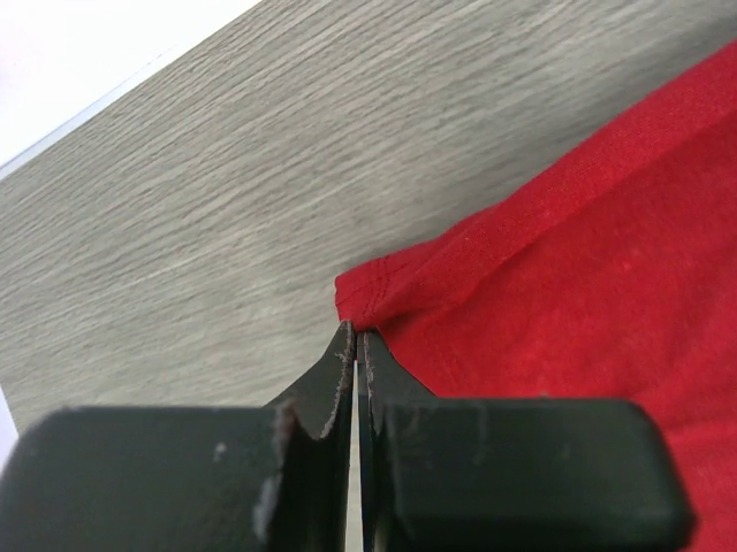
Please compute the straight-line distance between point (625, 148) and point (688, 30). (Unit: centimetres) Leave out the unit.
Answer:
3.7
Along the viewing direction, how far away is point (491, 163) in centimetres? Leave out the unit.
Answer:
15.0
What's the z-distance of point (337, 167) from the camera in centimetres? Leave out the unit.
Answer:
17.0
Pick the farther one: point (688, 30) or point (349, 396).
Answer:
point (688, 30)
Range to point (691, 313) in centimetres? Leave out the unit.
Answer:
13.7
